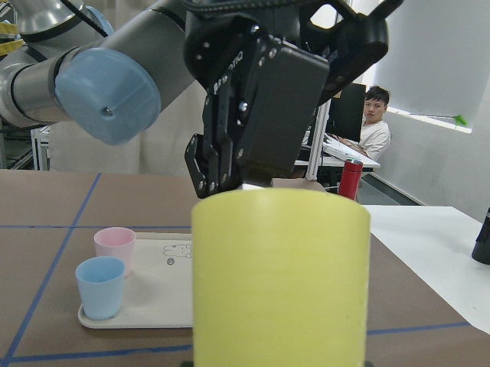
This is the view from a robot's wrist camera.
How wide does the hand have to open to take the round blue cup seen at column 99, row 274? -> 0.069 m.
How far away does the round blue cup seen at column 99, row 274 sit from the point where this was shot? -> 0.617 m.
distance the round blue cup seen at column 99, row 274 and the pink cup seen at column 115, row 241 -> 0.122 m.
